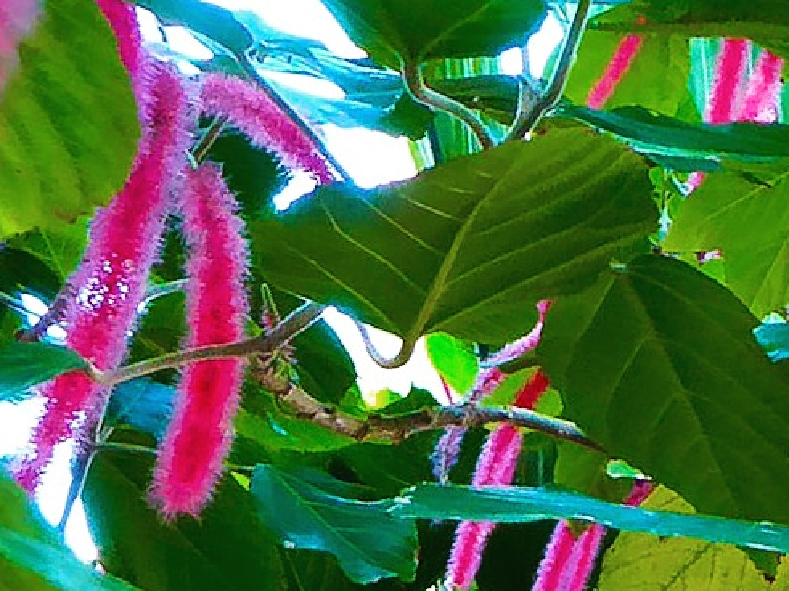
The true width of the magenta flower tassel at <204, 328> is 2 centimeters.
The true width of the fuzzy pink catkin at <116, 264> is 2 centimeters.
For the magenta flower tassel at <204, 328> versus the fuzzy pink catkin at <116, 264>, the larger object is the fuzzy pink catkin.
